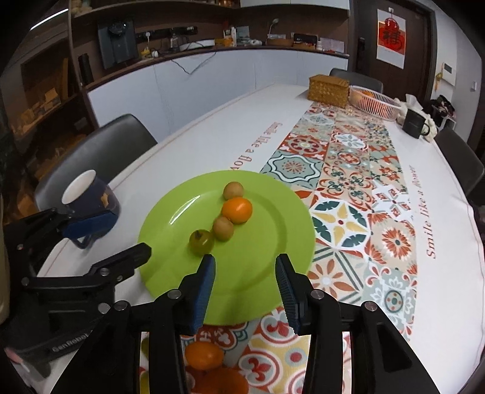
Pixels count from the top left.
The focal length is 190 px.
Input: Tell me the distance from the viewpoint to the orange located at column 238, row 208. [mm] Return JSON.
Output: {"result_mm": 223}
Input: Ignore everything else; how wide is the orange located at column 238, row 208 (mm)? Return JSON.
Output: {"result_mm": 35}
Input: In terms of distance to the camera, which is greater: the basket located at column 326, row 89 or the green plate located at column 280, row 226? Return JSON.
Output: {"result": "basket"}
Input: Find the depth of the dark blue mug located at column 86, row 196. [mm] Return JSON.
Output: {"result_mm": 195}
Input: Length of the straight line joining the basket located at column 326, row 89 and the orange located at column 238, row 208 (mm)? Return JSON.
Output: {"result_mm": 645}
